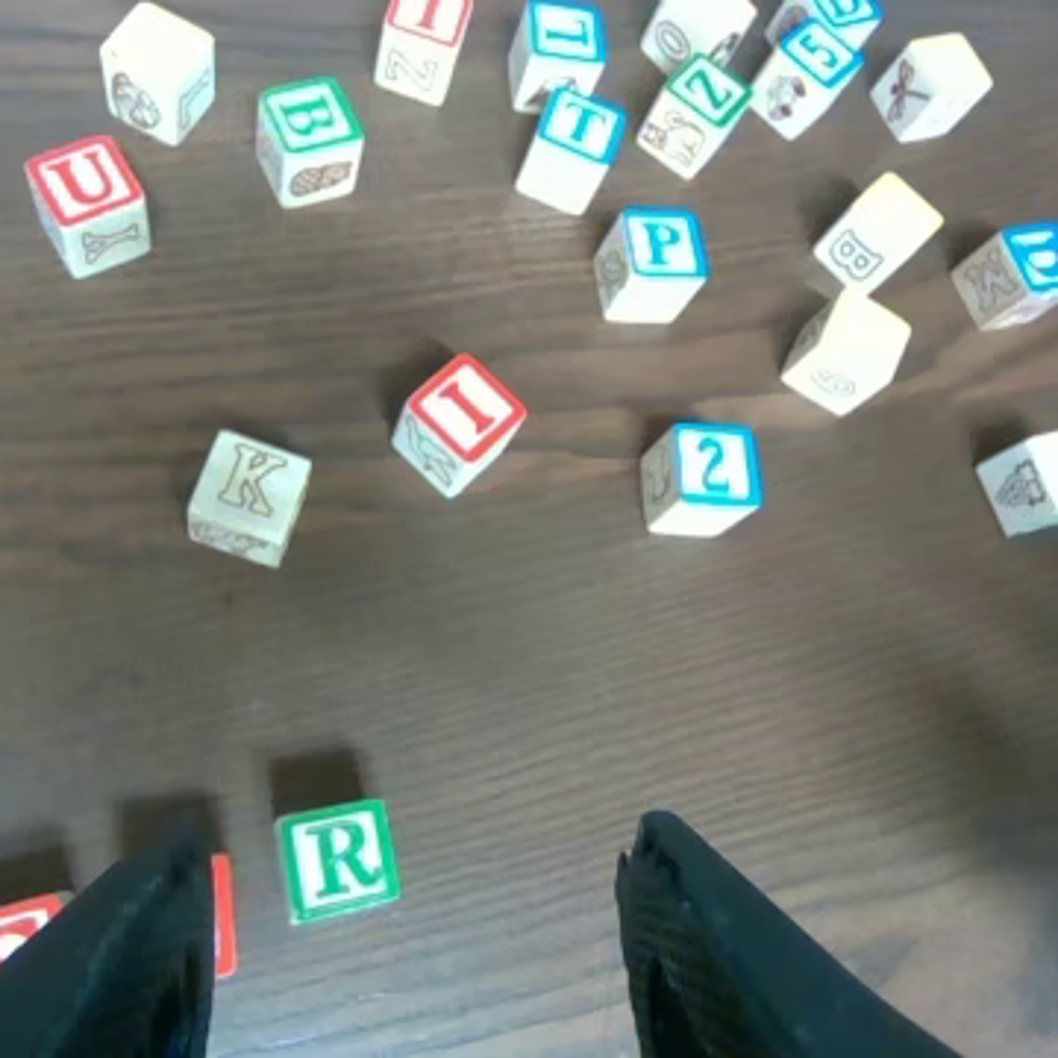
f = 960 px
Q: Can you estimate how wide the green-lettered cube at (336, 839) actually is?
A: 2.9 centimetres
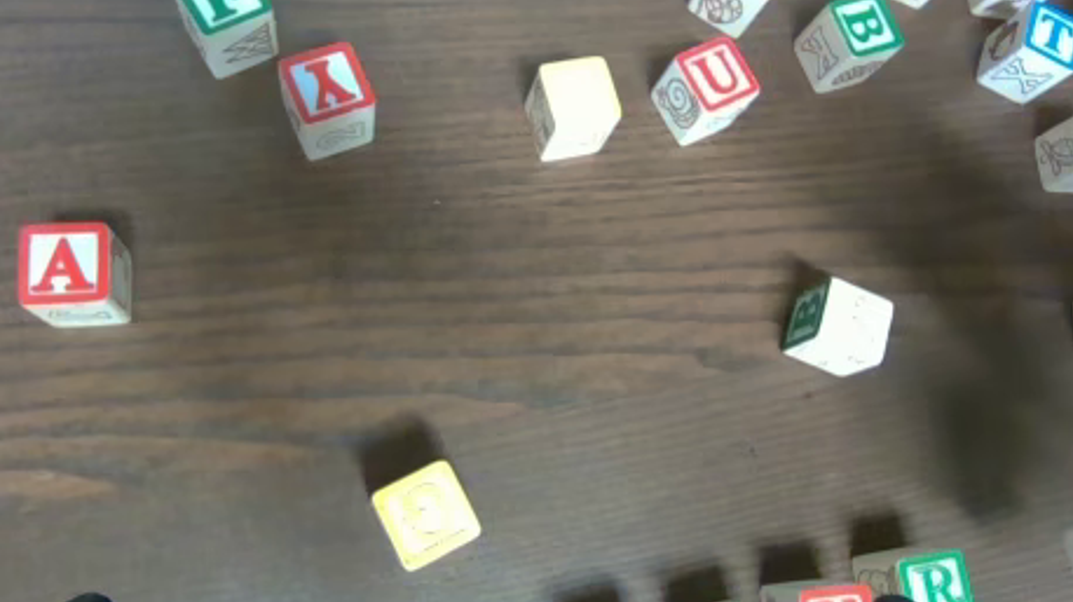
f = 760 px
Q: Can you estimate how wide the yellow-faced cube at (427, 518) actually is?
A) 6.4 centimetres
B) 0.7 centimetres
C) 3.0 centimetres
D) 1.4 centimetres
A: C) 3.0 centimetres
